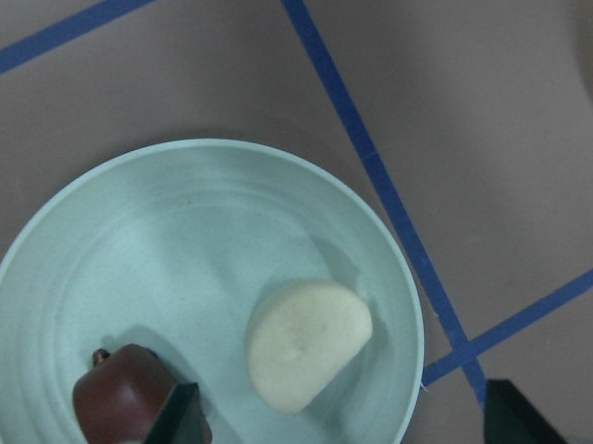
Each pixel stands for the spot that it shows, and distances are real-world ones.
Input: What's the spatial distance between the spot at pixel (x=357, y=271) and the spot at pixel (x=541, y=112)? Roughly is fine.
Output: 0.13 metres
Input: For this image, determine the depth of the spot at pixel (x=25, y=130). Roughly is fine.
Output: 0.22 metres
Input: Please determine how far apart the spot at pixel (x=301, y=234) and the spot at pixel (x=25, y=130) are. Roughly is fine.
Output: 0.14 metres
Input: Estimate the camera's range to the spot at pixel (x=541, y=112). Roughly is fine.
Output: 0.25 metres
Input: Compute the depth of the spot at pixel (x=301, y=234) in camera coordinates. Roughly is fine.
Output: 0.23 metres
